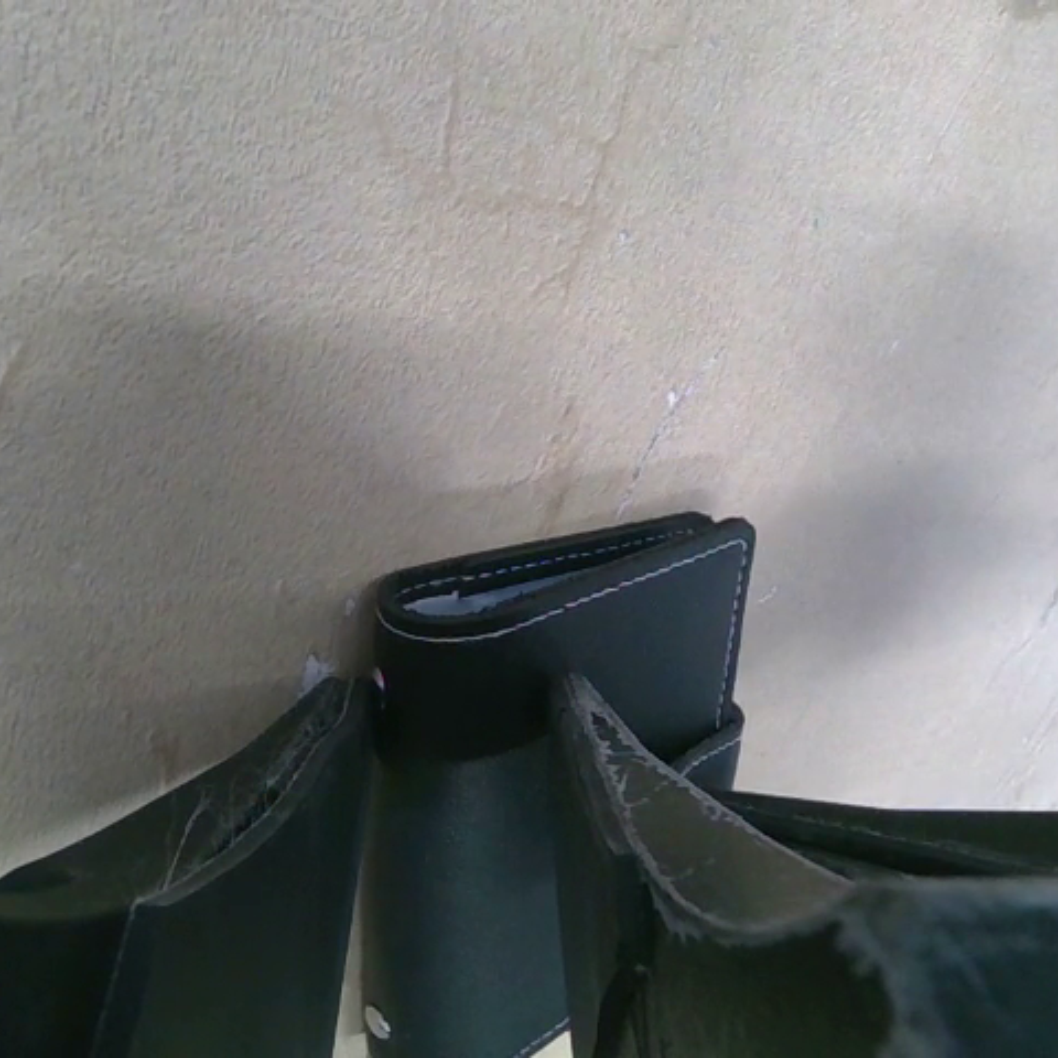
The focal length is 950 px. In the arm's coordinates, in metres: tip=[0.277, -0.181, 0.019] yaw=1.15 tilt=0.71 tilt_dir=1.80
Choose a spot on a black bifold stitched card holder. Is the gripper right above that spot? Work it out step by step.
Black bifold stitched card holder: at (611, 605)
Spot straight below the gripper: (456, 698)
Gap right in the image ≈ 0.026 m
Gap up in the image ≈ 0.011 m
Image right, in the arm's axes = (cos(yaw), sin(yaw)) = (cos(1.15), sin(1.15)) = (0.408, 0.913)
Image up, in the arm's axes = (-sin(yaw), cos(yaw)) = (-0.913, 0.408)
Move = gap right × image right + gap up × image up = 0.026 × (0.408, 0.913) + 0.011 × (-0.913, 0.408) = (0.001, 0.028) m
Target = tip + move = (0.277, -0.181) + (0.001, 0.028) = (0.278, -0.153) m
Distance to move = √(0.001² + 0.028²) = 0.028 m
Lined up (within 0.02 m)? 0.028 ≥ 0.02, so no
